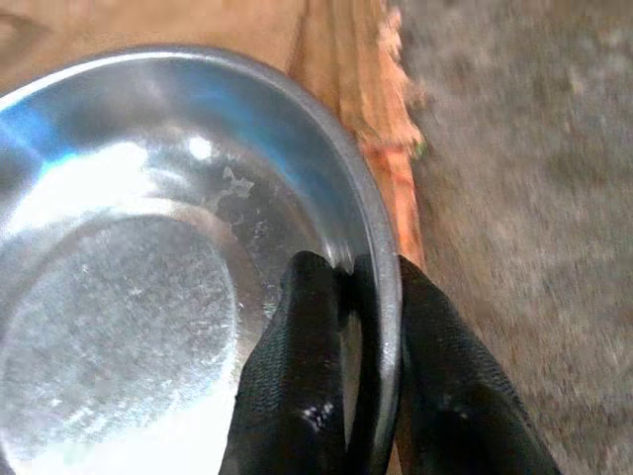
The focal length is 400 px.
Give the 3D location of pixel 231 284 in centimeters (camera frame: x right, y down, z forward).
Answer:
(-2.6, 1.6, 12.2)

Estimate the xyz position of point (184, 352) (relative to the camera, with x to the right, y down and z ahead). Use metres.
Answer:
(-0.038, 0.034, 0.113)

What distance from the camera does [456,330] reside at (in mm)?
67

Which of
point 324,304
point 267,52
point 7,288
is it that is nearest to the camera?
point 324,304

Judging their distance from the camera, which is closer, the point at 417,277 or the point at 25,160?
the point at 417,277

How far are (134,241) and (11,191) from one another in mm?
49

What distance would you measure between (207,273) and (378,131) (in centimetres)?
7.6

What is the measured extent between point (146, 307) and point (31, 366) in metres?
0.04

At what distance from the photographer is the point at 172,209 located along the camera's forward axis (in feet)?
0.46

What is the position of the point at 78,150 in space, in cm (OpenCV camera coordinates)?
(-8.6, -3.0, 14.3)

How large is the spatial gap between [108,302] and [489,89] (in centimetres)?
15.4

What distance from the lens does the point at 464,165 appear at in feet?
0.45

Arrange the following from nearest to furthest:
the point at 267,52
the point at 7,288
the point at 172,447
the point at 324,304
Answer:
the point at 324,304 < the point at 172,447 < the point at 7,288 < the point at 267,52

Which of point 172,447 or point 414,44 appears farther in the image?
point 414,44

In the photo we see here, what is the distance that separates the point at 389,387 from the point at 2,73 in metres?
0.21

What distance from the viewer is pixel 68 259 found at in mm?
136

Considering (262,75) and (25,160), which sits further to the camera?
(25,160)

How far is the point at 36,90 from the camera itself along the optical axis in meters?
0.13

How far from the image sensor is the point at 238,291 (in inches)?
4.76

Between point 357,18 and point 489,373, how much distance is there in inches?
6.31

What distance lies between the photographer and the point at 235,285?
0.12 metres

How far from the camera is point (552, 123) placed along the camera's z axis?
138 millimetres

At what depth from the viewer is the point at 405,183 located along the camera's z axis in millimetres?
132
